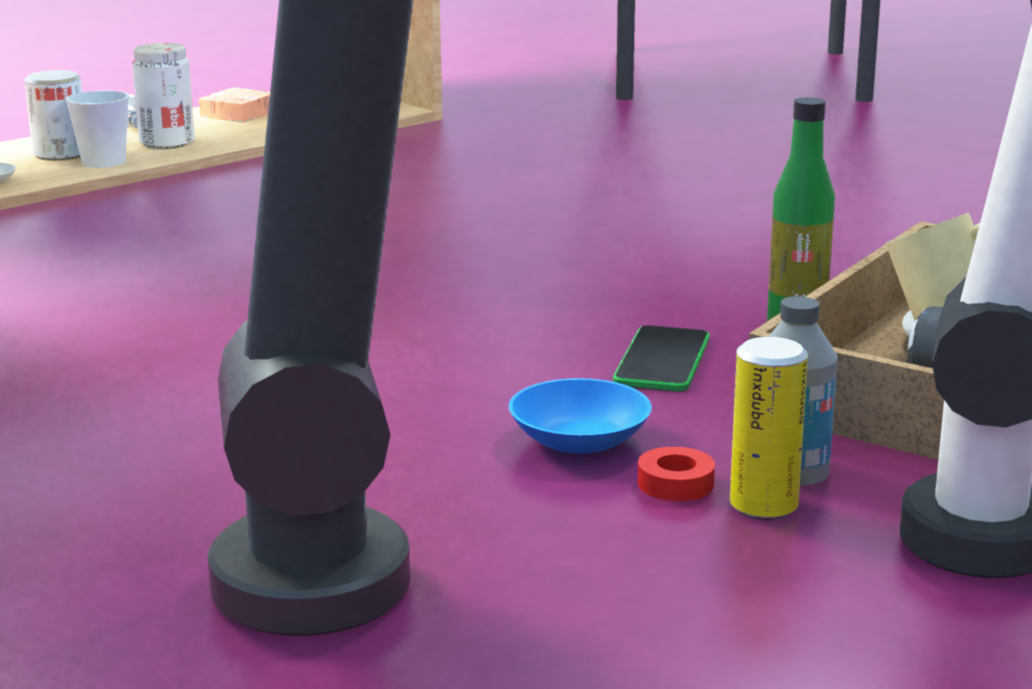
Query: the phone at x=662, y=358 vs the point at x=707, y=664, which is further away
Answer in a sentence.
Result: The phone at x=662, y=358 is deeper.
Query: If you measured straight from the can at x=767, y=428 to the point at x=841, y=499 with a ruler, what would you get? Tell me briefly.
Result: Best guess: 0.11 m.
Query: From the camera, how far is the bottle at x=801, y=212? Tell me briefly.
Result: Looks like 1.59 m.
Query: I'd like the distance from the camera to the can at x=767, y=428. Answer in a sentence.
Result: The can at x=767, y=428 sits about 1.24 m away.
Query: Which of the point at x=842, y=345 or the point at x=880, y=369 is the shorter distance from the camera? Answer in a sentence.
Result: The point at x=880, y=369 sits closer.
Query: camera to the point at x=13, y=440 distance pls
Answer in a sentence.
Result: I'd estimate 1.41 m.
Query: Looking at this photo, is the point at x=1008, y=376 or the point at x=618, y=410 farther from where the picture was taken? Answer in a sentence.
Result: The point at x=618, y=410 is the more distant one.
